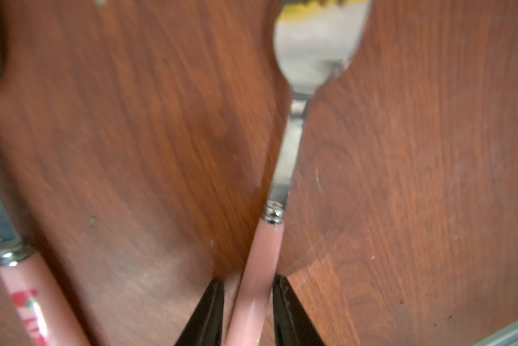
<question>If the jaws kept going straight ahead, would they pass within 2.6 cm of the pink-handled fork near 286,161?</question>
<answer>no</answer>
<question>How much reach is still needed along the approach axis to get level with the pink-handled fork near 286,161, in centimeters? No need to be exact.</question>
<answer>1</answer>
